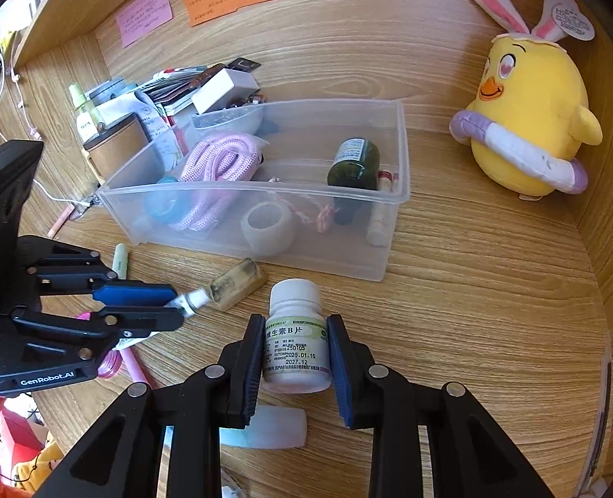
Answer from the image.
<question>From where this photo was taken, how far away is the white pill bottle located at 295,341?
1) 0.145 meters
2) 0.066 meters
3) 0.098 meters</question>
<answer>3) 0.098 meters</answer>
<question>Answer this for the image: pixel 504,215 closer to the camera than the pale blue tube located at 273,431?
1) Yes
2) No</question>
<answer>2) No</answer>
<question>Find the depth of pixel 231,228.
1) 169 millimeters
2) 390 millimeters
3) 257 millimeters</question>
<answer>1) 169 millimeters</answer>
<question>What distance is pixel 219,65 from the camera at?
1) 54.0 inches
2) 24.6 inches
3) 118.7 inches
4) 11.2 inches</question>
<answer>4) 11.2 inches</answer>
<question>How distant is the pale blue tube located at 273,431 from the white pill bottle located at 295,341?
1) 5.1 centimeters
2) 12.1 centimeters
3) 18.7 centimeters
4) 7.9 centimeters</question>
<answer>1) 5.1 centimeters</answer>
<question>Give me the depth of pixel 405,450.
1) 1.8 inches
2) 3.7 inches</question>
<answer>1) 1.8 inches</answer>
